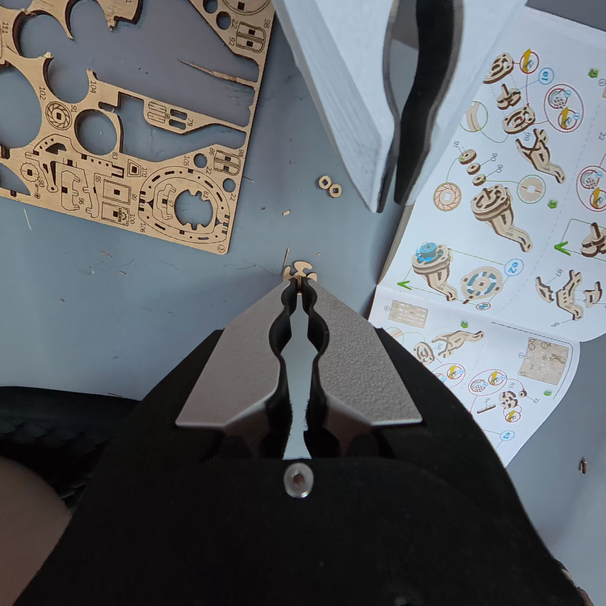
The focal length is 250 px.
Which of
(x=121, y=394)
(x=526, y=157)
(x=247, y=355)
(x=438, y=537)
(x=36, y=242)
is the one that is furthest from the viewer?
(x=121, y=394)

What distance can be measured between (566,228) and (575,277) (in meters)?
0.029

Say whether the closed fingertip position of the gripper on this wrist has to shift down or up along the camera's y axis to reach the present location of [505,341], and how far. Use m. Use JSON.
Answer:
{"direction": "down", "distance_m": 0.039}

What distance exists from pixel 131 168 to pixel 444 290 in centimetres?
19.9

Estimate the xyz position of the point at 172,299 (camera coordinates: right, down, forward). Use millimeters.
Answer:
(-89, -3, 173)

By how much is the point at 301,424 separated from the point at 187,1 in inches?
10.36

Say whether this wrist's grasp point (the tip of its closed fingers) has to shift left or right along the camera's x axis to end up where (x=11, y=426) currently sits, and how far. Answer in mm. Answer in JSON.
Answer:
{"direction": "left", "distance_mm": 203}

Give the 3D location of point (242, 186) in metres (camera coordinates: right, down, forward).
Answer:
(-0.036, -0.071, 0.153)

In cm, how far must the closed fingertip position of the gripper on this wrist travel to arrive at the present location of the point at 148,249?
10.1

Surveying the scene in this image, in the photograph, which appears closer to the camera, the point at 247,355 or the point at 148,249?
the point at 247,355

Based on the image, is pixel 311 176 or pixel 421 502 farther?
pixel 311 176

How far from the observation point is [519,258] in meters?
0.143

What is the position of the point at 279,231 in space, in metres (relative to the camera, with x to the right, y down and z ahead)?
(-0.015, -0.045, 0.160)

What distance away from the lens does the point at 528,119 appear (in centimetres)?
13.4

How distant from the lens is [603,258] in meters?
0.141

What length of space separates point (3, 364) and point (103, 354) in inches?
3.08

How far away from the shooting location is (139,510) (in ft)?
0.151

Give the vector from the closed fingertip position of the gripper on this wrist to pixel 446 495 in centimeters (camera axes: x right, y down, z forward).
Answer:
(2.9, 4.9, -10.5)

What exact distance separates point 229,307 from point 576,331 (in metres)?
0.223

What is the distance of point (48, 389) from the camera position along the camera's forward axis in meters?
0.192

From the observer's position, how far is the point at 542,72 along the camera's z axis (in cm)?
13.1

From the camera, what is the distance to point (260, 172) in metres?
0.151

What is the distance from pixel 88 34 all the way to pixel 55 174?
0.076m

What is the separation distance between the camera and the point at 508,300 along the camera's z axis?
0.153 metres

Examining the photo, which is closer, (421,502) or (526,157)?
(421,502)

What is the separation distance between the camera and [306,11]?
52 millimetres

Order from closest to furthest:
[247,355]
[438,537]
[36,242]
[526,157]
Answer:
[438,537]
[247,355]
[526,157]
[36,242]
